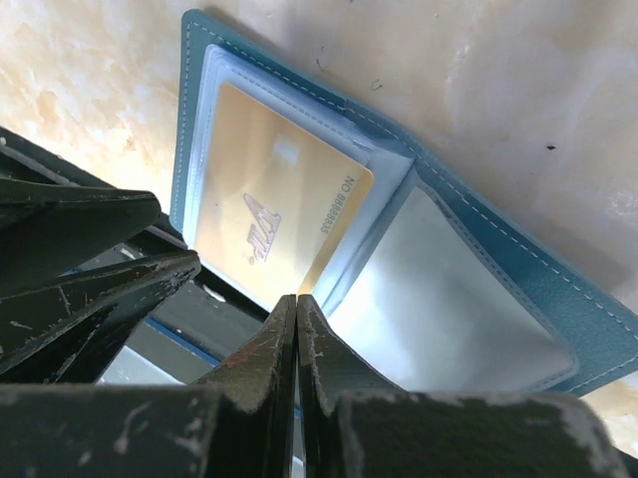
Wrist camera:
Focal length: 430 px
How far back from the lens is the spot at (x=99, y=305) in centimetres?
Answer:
It's about 10.6cm away.
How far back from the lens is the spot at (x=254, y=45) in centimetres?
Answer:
It's about 12.8cm away.
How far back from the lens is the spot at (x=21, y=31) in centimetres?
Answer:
It's about 18.3cm away.
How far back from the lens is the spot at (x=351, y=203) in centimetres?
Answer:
It's about 12.9cm away.
